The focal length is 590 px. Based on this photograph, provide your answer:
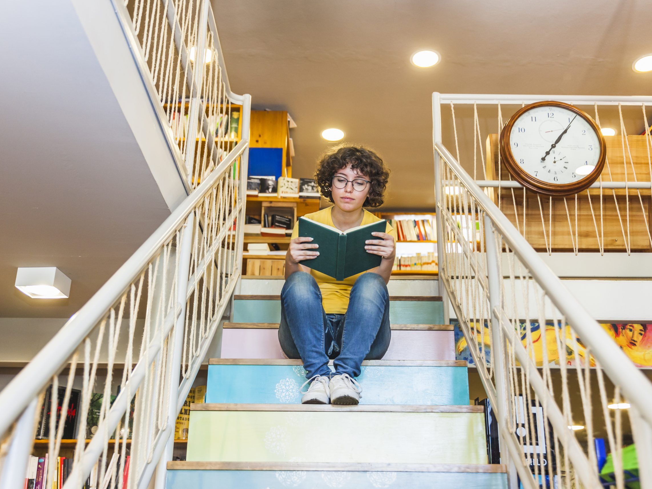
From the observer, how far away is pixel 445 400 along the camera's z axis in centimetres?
178

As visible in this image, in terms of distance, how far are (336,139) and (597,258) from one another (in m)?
2.89

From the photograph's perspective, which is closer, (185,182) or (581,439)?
(581,439)

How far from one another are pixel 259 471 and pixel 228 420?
21 cm

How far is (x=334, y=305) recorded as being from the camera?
1978 millimetres

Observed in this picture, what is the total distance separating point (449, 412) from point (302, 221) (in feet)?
2.32

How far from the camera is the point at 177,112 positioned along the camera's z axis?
3.63 m

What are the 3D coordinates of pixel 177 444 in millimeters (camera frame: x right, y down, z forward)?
(-822, 1105, 3280)

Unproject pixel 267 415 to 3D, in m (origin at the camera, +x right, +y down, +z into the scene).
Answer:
(-0.16, 0.46, 1.59)

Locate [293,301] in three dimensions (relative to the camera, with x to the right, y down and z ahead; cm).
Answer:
(-10, 17, 175)

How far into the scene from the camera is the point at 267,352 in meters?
2.09

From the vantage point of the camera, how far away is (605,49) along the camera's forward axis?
12.2ft

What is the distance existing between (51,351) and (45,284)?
71.5 inches

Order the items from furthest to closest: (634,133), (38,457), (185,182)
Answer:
(634,133) > (38,457) > (185,182)

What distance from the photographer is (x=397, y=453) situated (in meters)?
1.54

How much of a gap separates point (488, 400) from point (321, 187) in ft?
3.22

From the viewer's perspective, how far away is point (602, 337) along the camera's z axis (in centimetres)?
89

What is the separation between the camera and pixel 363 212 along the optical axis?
2.16 metres

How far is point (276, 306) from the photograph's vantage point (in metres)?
2.38

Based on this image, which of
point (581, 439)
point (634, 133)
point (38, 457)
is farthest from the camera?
point (634, 133)

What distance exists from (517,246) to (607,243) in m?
1.64

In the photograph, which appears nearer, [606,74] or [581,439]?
[581,439]

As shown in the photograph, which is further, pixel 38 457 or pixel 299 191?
pixel 299 191
